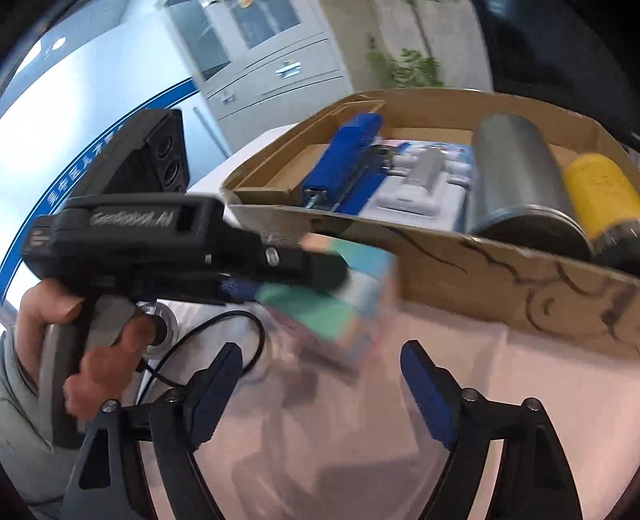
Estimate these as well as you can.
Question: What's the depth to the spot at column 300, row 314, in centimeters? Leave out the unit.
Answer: 13.3

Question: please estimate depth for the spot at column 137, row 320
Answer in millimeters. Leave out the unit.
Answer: 107

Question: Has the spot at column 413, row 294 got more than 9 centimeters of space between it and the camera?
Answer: yes

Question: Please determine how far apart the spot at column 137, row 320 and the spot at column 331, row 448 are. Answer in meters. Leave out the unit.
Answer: 0.144

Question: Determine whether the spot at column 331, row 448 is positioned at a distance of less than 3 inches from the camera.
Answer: no

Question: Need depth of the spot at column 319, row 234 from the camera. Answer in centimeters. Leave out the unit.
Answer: 16.6

